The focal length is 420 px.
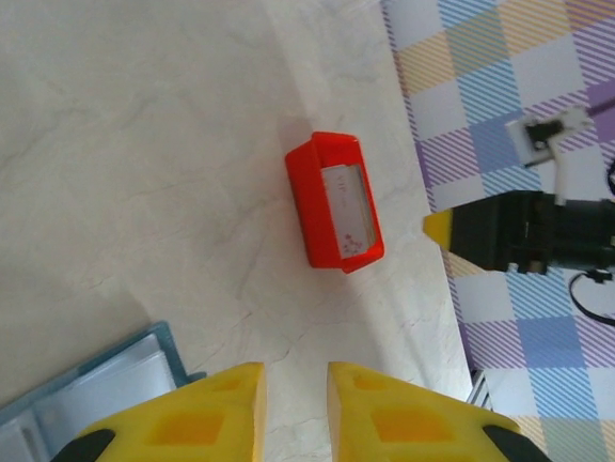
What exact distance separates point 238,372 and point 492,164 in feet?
2.465

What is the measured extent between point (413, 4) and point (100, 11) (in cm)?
66.1

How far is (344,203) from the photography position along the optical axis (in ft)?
1.343

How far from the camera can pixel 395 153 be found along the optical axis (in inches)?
25.31

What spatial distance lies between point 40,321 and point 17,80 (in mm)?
129

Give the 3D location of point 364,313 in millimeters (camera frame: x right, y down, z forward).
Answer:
(64, 93, 476)

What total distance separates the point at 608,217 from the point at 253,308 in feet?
0.908

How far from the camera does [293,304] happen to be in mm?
375

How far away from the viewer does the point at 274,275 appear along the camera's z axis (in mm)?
361

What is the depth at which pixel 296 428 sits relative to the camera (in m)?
0.347

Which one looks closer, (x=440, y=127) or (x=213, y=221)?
(x=213, y=221)

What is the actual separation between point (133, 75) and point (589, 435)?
2.822 feet

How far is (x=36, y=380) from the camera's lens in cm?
20.0

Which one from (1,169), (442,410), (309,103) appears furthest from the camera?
(309,103)

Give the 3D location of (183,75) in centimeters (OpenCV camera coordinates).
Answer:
(-9.6, -12.0, 31.7)

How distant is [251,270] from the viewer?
13.37 inches

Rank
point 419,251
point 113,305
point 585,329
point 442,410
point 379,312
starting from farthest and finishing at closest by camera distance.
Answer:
1. point 585,329
2. point 419,251
3. point 379,312
4. point 113,305
5. point 442,410

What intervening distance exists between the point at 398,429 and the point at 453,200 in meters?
0.760

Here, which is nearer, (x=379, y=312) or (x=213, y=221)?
(x=213, y=221)

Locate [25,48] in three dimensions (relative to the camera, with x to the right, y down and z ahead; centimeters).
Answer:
(-15.7, -10.1, 22.4)

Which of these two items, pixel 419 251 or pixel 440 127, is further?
pixel 440 127

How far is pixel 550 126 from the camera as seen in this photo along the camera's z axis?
328 mm

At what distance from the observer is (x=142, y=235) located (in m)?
0.263
